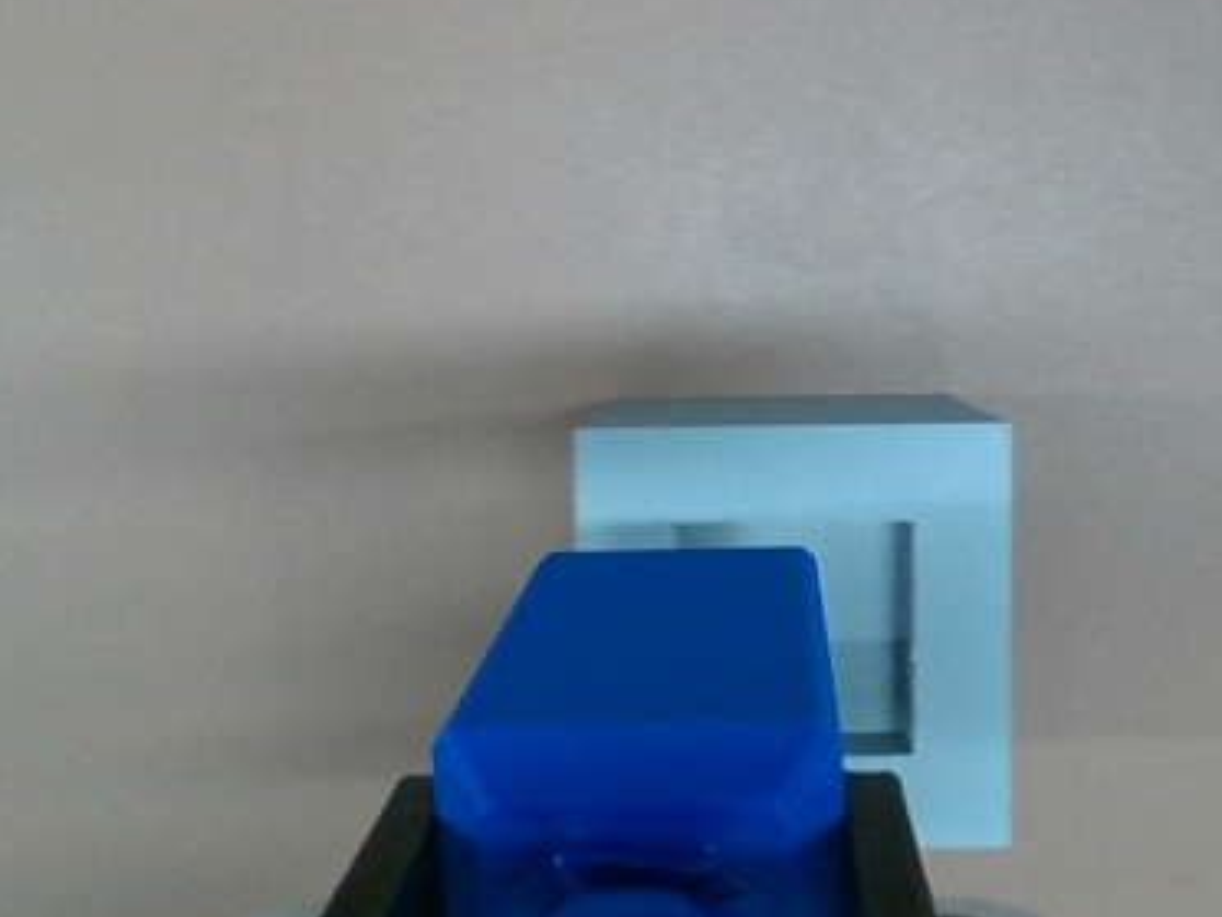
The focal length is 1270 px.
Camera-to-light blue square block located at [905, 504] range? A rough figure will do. Close to 262 mm.
